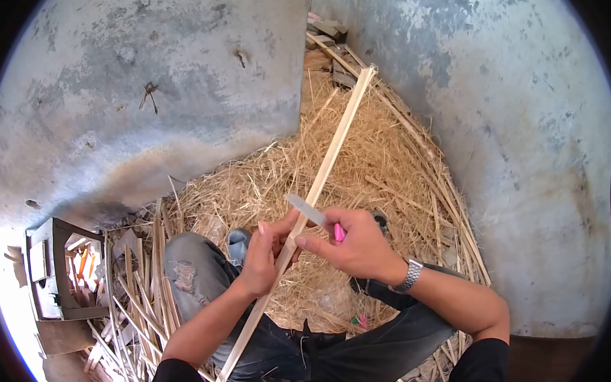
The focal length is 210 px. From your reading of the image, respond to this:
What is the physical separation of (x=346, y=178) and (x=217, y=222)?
1.807 feet

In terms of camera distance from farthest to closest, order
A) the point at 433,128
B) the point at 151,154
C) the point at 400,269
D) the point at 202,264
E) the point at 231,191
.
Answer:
the point at 433,128
the point at 231,191
the point at 151,154
the point at 202,264
the point at 400,269

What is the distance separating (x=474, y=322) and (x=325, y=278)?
594 mm

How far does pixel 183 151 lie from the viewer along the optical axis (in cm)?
67.2

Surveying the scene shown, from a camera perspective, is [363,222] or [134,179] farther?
[134,179]

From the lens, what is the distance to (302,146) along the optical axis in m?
0.830

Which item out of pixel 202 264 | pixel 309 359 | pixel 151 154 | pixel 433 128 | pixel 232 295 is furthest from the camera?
pixel 433 128

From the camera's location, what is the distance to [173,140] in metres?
0.587

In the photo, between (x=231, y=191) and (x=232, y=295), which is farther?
(x=231, y=191)

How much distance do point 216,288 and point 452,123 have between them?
111.0cm

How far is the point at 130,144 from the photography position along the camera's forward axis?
48.2cm

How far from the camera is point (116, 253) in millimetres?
654

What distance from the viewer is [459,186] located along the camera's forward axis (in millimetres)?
872

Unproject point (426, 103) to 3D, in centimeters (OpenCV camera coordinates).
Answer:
(63.3, -46.3, 90.2)

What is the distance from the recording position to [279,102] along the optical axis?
67.4 cm

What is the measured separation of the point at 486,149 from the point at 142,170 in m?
1.394

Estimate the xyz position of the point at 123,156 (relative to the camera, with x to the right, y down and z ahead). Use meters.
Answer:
(-0.598, -0.118, 0.492)

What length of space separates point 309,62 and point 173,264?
129.3cm

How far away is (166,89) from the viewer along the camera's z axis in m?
0.409

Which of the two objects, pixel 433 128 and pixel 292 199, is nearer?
pixel 292 199

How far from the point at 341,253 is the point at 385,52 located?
4.096 ft

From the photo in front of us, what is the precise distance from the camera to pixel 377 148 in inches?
34.46

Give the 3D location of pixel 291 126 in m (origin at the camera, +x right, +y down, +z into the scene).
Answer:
(-0.058, -0.260, 0.822)
